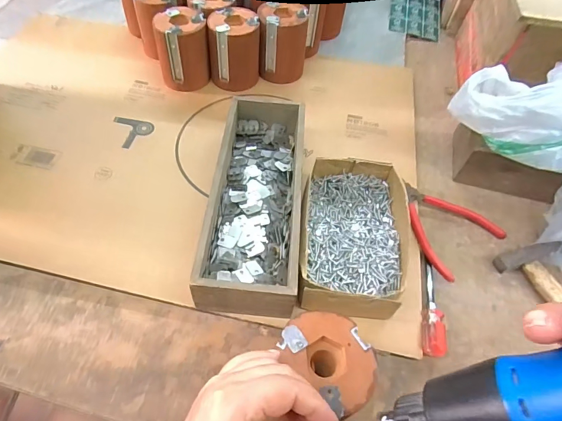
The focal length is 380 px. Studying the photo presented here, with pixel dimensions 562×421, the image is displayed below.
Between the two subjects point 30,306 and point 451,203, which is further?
point 451,203

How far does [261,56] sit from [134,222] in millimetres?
333

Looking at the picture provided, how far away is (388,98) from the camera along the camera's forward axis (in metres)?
0.62

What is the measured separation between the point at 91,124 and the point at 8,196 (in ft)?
0.50

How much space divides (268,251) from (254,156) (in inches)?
6.07

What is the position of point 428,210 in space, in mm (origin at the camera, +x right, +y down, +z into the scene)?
(194, -1, 514)

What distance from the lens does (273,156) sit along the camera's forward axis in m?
0.51

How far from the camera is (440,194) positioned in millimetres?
527

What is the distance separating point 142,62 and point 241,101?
252 millimetres

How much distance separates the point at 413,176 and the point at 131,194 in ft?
1.24

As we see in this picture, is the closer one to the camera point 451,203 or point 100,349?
point 100,349

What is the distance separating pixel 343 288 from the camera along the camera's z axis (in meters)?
0.38

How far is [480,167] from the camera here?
514 mm

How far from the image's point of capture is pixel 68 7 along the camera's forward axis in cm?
72.7

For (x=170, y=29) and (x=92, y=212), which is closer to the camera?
(x=92, y=212)

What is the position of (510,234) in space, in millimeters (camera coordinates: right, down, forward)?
(285, 31, 496)

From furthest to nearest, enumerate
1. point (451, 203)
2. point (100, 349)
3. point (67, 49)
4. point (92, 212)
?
1. point (67, 49)
2. point (451, 203)
3. point (92, 212)
4. point (100, 349)

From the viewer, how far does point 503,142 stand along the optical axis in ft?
1.53

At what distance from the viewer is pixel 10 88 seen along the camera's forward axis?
0.56m

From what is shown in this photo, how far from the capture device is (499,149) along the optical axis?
475 millimetres

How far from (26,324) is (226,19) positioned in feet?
1.57

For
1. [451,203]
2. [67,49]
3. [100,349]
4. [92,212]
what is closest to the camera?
[100,349]

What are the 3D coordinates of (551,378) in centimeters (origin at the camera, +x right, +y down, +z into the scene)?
(9.3, 5.9, 13.9)
